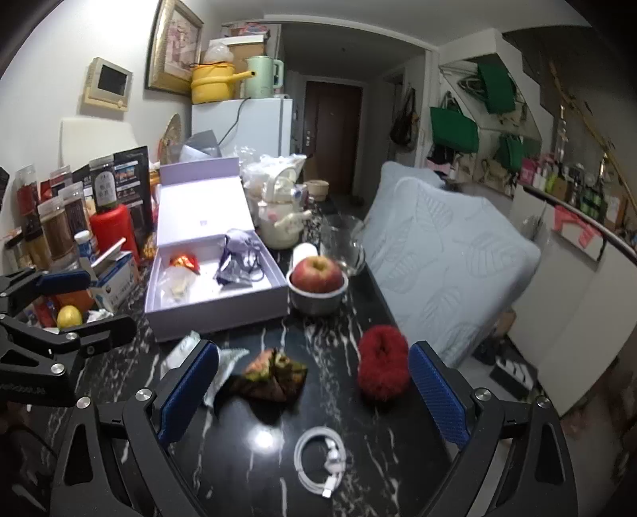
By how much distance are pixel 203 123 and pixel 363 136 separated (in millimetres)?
3184

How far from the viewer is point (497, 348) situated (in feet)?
3.815

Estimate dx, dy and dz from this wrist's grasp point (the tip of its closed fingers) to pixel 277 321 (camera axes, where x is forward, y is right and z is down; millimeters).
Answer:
(247, -57, 42)

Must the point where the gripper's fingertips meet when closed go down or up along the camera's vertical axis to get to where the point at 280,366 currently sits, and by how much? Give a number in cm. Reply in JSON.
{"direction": "down", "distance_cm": 6.1}

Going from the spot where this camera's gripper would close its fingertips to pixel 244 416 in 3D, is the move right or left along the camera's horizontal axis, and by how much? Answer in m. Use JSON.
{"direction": "left", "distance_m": 0.079}

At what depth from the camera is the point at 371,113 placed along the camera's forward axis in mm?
3099

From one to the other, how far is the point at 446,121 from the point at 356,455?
2.059 m

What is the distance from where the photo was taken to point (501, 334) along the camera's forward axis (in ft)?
4.062

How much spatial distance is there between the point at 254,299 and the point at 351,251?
20.2 cm

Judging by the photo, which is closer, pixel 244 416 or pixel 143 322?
pixel 244 416

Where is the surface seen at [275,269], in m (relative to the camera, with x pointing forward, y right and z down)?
(0.413, -0.065, -0.003)

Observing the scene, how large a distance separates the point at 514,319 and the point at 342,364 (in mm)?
1551

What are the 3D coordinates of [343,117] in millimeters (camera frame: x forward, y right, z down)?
(3346, 483, -2459)

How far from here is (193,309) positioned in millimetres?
313

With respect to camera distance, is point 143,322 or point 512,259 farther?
point 143,322

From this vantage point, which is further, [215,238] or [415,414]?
[215,238]

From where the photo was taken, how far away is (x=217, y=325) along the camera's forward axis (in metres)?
0.342

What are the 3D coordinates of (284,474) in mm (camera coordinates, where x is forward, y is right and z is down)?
(181, -28, 202)

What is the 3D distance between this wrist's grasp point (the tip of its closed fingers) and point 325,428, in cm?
17.1

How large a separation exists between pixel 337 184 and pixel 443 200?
3671 mm

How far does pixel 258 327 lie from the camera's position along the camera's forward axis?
14.26 inches

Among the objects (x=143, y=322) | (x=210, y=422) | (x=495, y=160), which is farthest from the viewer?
(x=495, y=160)

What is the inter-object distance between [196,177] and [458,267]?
66.2 cm

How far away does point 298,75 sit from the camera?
288.7cm

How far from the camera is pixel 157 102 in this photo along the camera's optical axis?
699 millimetres

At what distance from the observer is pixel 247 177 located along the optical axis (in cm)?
61.3

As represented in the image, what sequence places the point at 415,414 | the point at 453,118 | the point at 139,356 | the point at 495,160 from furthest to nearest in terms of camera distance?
the point at 495,160 → the point at 453,118 → the point at 139,356 → the point at 415,414
